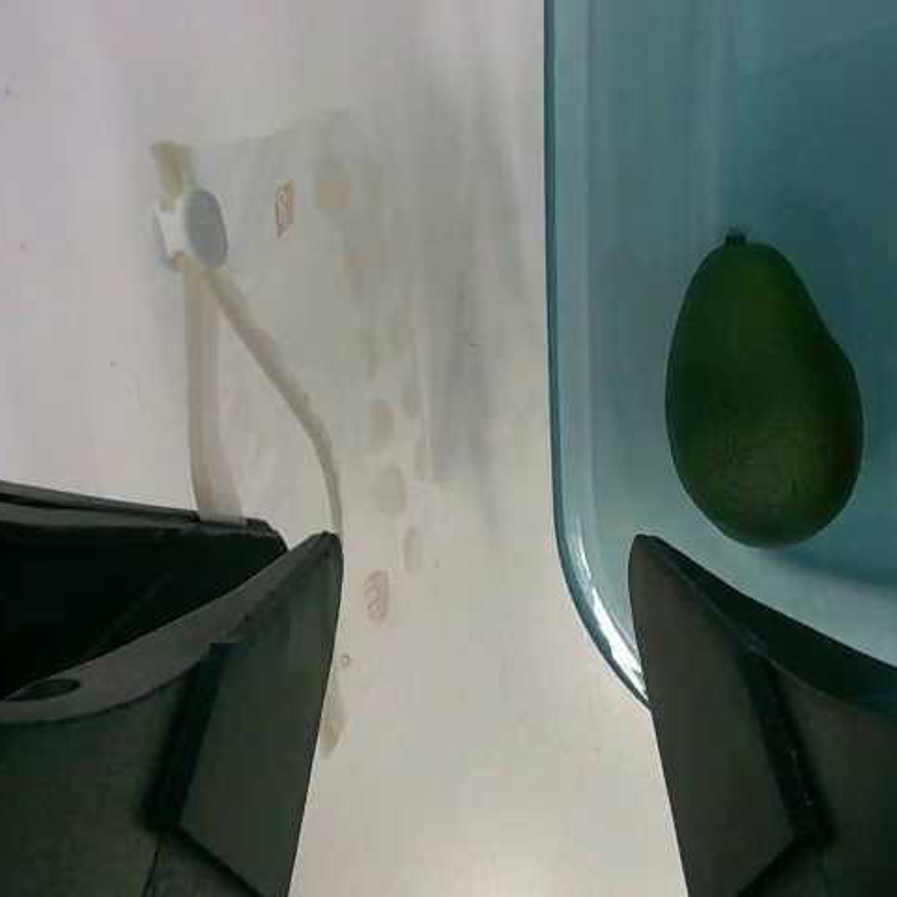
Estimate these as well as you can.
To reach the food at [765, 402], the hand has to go right.
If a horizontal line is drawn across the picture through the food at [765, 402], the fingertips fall below it.
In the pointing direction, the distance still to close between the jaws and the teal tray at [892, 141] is 0.15 metres.
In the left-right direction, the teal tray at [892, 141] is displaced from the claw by 0.13 metres right.
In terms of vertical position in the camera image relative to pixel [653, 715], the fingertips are further up.
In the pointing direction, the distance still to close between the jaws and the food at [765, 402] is 0.07 metres.
